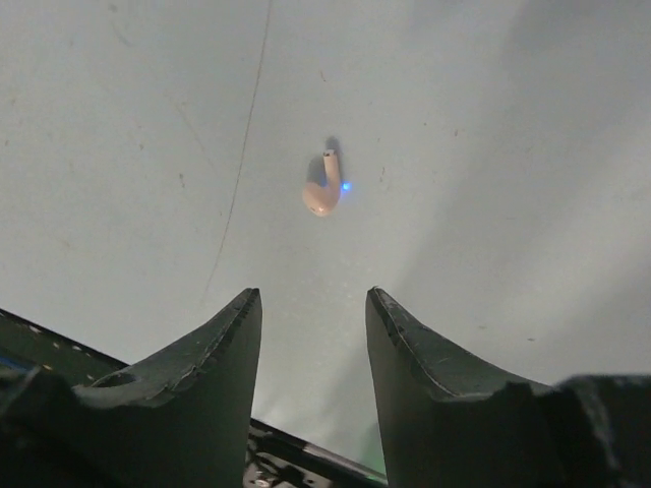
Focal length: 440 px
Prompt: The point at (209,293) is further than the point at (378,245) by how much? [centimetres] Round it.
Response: 5 centimetres

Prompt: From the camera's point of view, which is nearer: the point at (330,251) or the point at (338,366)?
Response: the point at (330,251)

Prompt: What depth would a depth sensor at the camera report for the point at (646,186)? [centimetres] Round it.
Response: 18 centimetres

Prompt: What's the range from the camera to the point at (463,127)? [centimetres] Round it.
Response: 19 centimetres

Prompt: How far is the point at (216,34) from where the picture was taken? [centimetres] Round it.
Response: 19 centimetres

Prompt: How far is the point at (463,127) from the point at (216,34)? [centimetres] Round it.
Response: 11 centimetres

